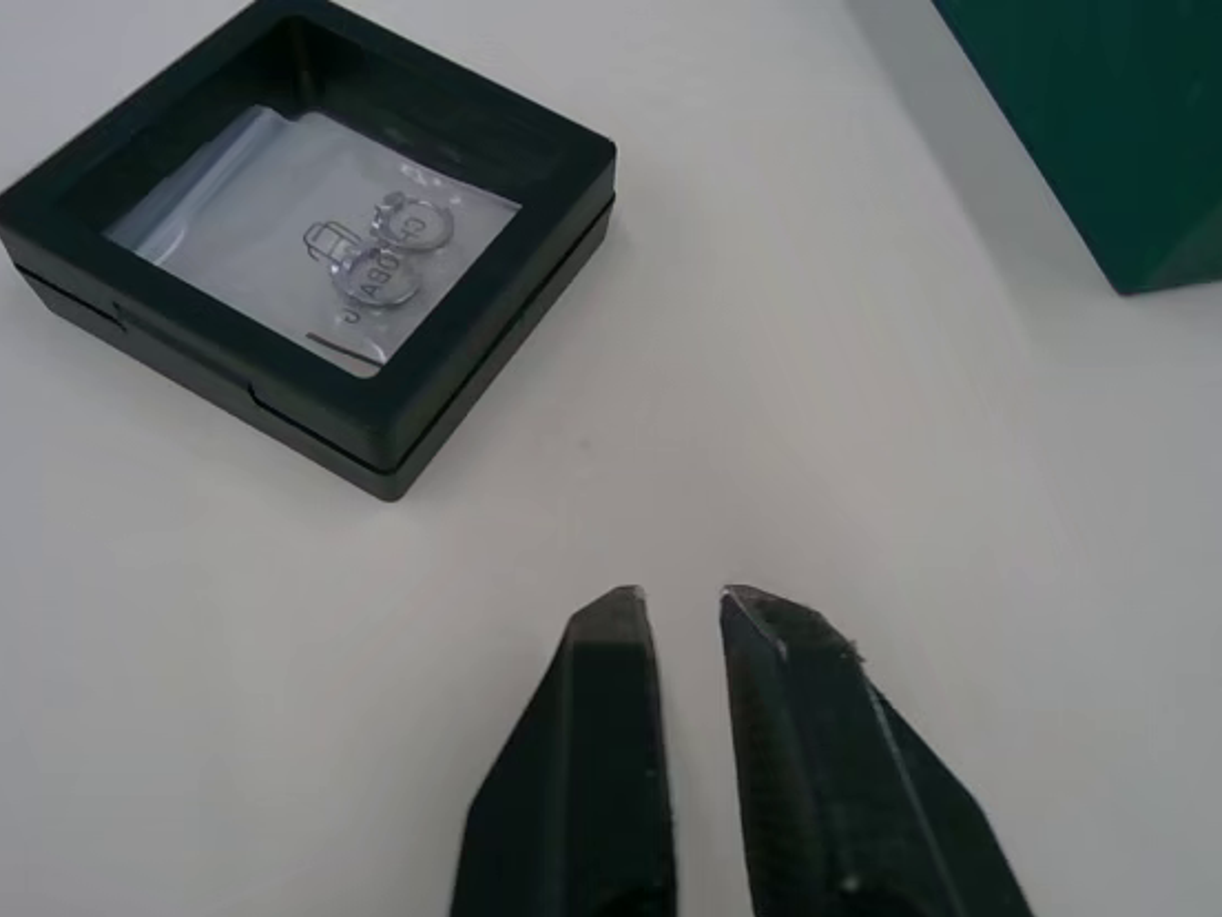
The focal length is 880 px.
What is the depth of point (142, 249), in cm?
14.5
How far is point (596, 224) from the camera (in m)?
0.16
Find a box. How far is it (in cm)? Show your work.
Position in the image: (202, 227)
Edge pixels: (120, 105), (524, 336)
Apparent size = sqrt((524 - 120)^2 + (336 - 105)^2) = 465 px
True size ≈ 7.5 cm
Depth = focal length * true size / apparent size = 880 * 7.5 / 465 = 14.2 cm
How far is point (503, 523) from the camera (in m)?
0.14
